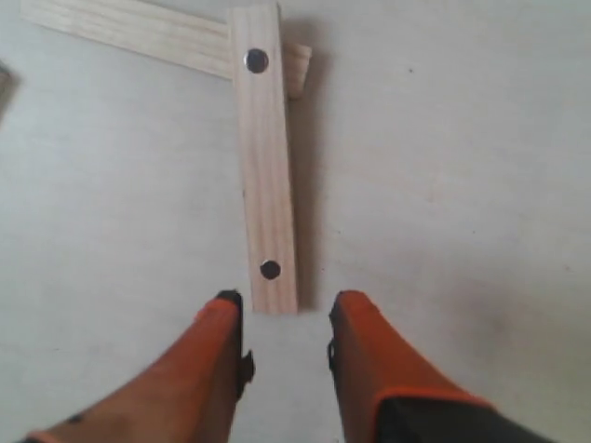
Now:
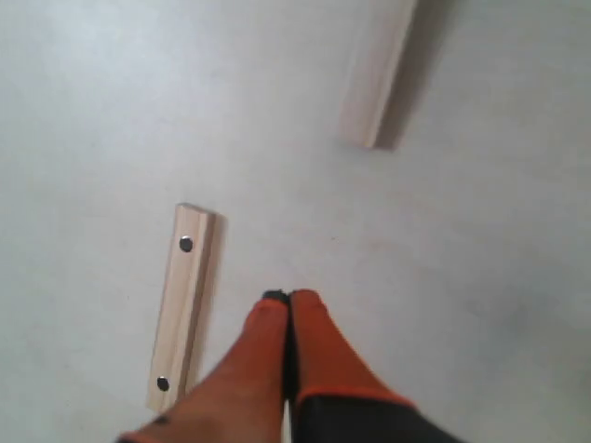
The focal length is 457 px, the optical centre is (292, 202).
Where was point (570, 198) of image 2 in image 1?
[240, 277]
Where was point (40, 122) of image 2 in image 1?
out of view
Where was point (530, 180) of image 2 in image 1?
[207, 266]
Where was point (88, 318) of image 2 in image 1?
out of view
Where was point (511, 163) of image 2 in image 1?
[189, 253]
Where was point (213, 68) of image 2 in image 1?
out of view
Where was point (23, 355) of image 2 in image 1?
out of view
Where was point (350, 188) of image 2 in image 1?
[59, 295]
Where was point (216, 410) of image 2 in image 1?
on the gripper
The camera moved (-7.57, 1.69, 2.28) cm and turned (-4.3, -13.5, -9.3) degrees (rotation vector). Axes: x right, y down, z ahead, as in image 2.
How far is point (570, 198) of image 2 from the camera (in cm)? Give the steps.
Match in image 1: (240, 277)
Lens distortion: small
With the camera's turn undone = (240, 277) rotated by (4.3, 13.5, 9.3) degrees = (339, 241)
Parallax in x = 339 - 570 = -231 px
Pixels from centre = 339 - 292 = 47 px
Depth = (focal length · move right - pixels from centre · move ahead) / parallax = (457 · (-7.57) - 47 · 2.28) / (-231) = (-3459.49 - 107.16) / (-231) = -3566.65 / (-231) = 15.4 cm
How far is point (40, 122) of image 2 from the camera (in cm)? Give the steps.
Match in image 1: out of view, so can't triangulate
Estimated depth ≈ 24.8 cm
